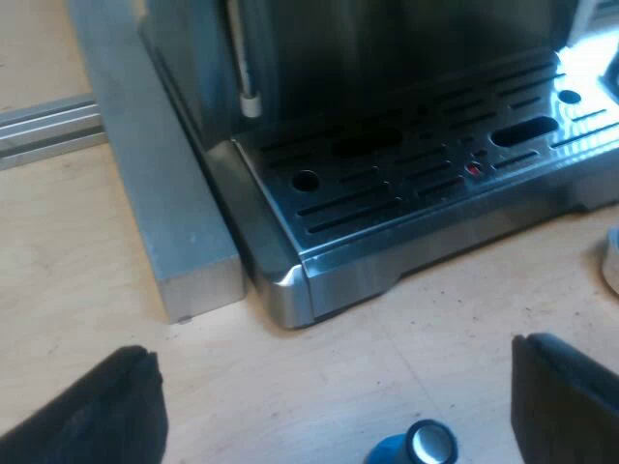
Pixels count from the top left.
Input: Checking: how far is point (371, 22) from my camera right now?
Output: The distance from the camera to point (371, 22) comes out to 15.7 inches.
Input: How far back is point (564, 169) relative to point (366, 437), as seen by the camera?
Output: From the viewpoint, point (564, 169) is farther than point (366, 437) by approximately 2.5 inches.
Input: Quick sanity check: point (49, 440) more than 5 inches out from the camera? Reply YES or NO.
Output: NO
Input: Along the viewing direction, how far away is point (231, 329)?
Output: Looking through the camera, point (231, 329) is about 15.0 inches away.
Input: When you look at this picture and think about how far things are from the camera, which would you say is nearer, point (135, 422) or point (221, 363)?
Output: From the camera's viewpoint, the closer of point (135, 422) and point (221, 363) is point (135, 422).
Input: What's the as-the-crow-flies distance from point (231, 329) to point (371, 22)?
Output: distance from point (231, 329) to point (371, 22) is roughly 8.9 inches
